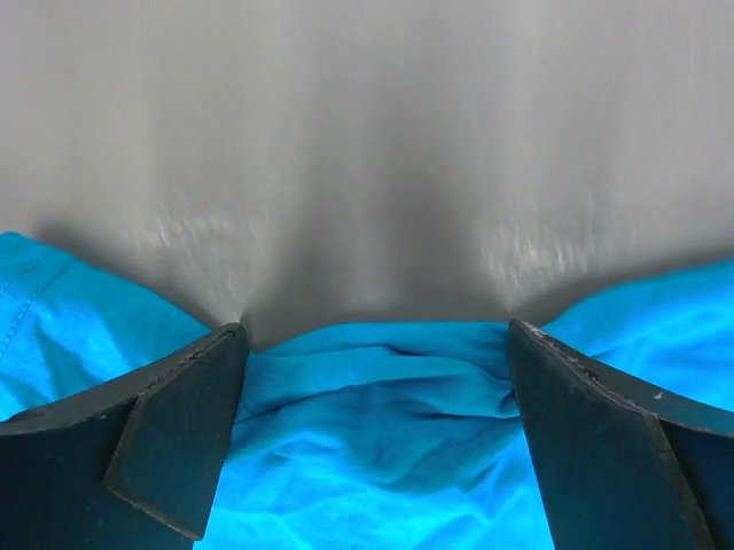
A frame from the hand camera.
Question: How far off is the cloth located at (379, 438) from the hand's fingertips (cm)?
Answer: 3.3 centimetres in a straight line.

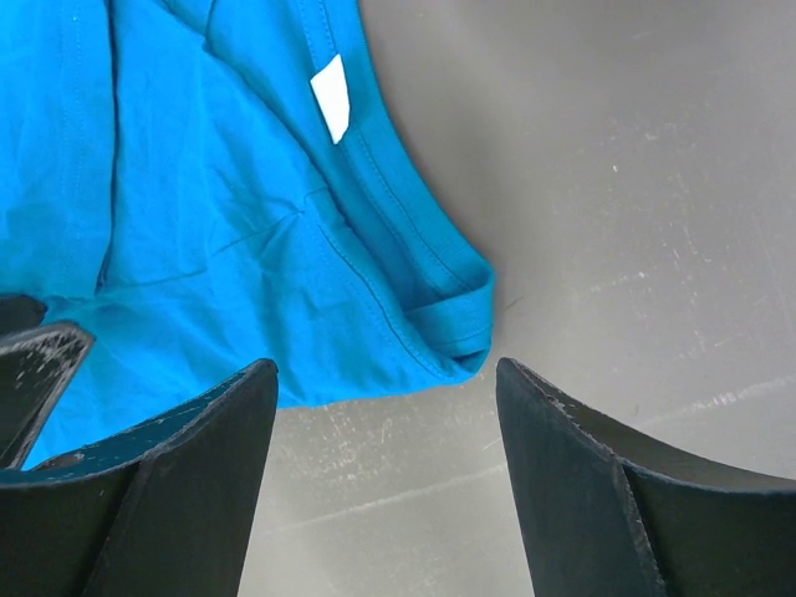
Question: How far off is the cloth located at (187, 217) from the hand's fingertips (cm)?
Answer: 12.2 centimetres in a straight line.

